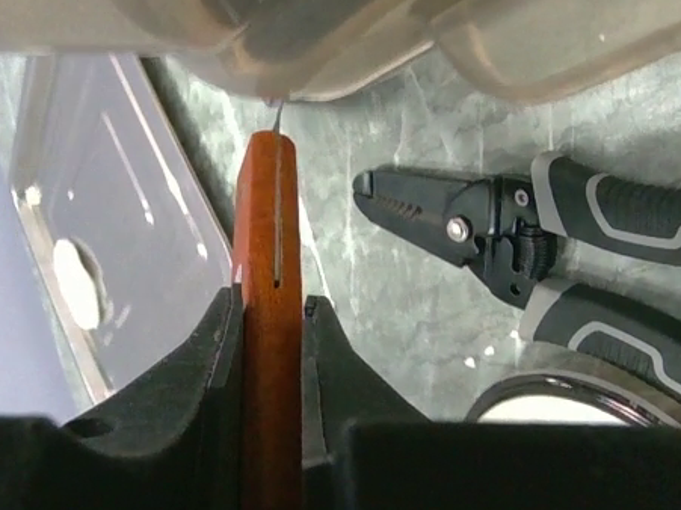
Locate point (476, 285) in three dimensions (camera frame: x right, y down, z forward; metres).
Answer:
(0.043, 0.010, 0.215)

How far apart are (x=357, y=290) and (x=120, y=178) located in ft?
0.73

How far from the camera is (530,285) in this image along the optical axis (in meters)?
0.19

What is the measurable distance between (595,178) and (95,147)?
0.36 m

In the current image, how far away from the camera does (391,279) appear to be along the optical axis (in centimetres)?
24.5

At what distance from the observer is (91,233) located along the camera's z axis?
49.4cm

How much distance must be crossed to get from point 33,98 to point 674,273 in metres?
0.47

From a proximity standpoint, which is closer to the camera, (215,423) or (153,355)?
(215,423)

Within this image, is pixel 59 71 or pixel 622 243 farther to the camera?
pixel 59 71

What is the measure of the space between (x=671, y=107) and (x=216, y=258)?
0.788ft

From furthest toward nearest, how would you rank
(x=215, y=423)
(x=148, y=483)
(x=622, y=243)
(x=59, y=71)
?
(x=59, y=71), (x=622, y=243), (x=215, y=423), (x=148, y=483)

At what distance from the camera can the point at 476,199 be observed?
7.66 inches

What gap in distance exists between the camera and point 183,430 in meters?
0.07

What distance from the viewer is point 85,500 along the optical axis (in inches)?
1.77

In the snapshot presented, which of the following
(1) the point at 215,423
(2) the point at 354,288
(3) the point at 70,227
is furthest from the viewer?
(3) the point at 70,227

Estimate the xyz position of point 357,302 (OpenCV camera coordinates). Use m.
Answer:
(0.006, 0.019, 0.266)

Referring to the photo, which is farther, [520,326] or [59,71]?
[59,71]

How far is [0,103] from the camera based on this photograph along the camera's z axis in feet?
1.96

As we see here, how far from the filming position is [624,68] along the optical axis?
0.517 feet

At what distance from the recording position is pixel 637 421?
0.16 metres

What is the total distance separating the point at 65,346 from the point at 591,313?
0.60 m

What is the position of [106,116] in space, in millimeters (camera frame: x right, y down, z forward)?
(-149, -88, 405)

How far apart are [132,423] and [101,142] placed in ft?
1.26
